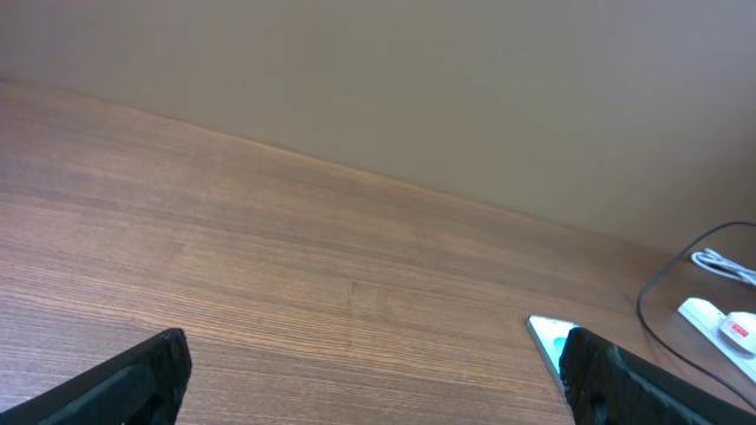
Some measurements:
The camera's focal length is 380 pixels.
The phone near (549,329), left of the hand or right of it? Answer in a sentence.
Relative to the gripper, the phone near (549,329) is on the right.
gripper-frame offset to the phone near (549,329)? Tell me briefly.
Move 18.6cm to the right, 22.4cm down and 24.6cm forward.
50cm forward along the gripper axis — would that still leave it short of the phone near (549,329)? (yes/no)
no
